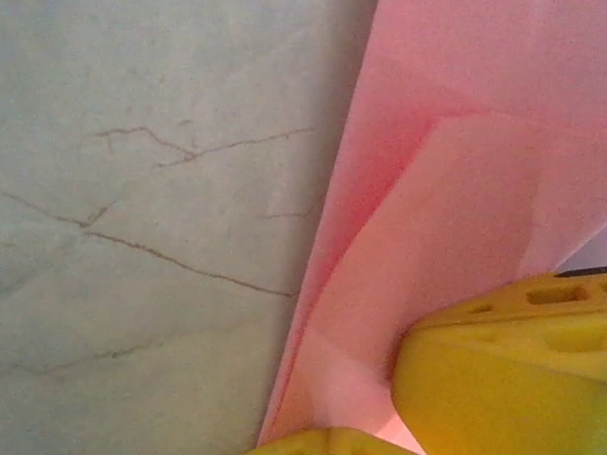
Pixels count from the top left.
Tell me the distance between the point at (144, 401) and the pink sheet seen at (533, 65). Roughly 3.3 in
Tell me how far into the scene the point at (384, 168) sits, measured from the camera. Roughly 3.2 in
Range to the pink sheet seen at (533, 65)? Roughly 3.6 in
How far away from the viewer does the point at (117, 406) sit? Roughly 2.7 in
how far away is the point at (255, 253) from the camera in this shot Roughly 2.9 in
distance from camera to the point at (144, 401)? Roughly 2.7 in
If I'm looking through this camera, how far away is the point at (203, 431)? Roughly 3.0 in
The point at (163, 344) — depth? Roughly 2.7 in
